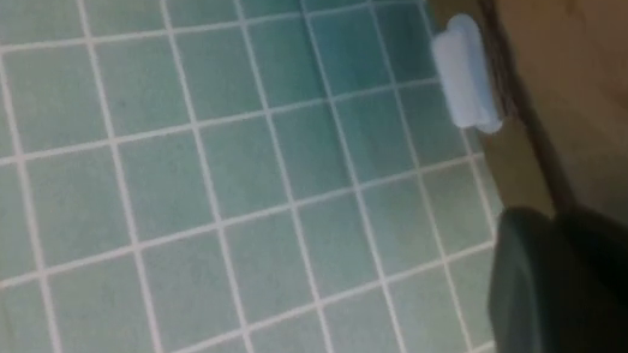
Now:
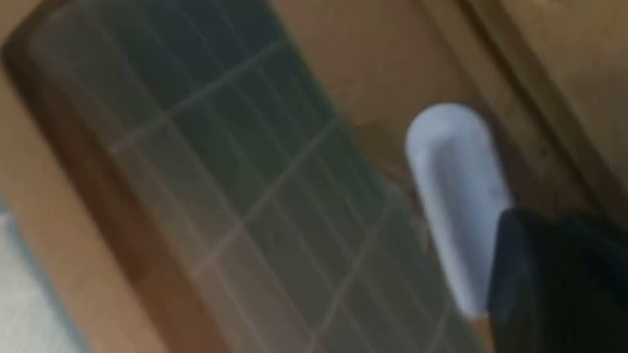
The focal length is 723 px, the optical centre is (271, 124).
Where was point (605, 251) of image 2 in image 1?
on the gripper
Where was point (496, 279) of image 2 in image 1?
on the gripper
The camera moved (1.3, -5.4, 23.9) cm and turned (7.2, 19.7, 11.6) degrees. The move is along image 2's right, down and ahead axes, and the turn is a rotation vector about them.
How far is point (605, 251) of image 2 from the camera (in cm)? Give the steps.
Same point in image 1: it moves with the camera, so can't triangulate
Depth ≈ 9.2 cm
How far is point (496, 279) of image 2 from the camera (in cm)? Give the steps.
Same point in image 1: it moves with the camera, so can't triangulate
Depth ≈ 11.6 cm
